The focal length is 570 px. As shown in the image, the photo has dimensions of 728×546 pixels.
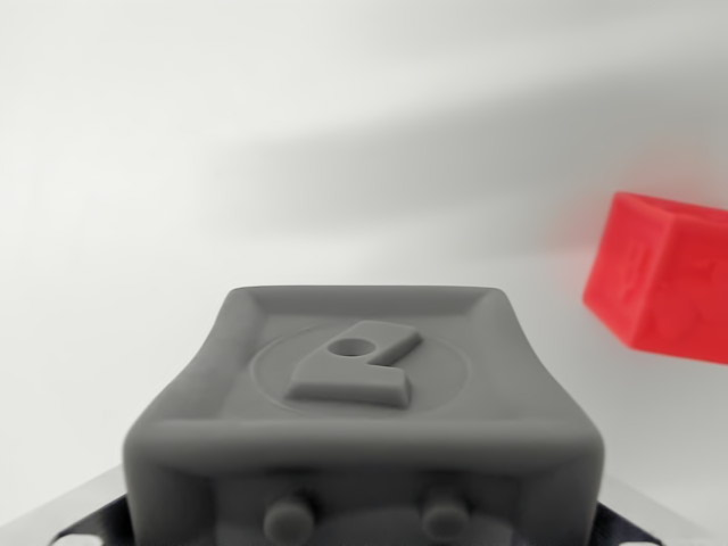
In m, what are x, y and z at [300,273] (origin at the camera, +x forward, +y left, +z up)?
(0.270, 0.034, 0.001)

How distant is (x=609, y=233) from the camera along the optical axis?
25.7 cm

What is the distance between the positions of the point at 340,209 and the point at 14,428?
0.20 meters

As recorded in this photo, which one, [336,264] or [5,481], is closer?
[336,264]

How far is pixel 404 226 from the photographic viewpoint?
0.863ft

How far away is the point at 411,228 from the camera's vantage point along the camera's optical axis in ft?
0.86

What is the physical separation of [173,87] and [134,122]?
23 mm

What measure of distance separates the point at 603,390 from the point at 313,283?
153 mm

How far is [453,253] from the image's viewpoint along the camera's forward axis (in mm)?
267

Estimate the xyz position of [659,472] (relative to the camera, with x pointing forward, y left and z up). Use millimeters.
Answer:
(301, -149, -103)

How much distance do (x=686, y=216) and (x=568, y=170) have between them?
5.7 cm

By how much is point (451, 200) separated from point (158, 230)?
0.13 meters

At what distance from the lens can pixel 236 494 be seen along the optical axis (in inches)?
2.80

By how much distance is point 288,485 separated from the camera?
7.1 centimetres

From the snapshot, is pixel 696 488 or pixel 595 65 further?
pixel 696 488

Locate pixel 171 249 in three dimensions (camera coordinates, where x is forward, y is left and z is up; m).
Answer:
(0.267, 0.093, 0.012)

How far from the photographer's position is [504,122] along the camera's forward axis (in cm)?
24.9

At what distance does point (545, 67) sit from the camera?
9.56 inches

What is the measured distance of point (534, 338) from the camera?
27.9 cm

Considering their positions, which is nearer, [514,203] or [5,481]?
[514,203]

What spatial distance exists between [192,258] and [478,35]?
15.9 centimetres
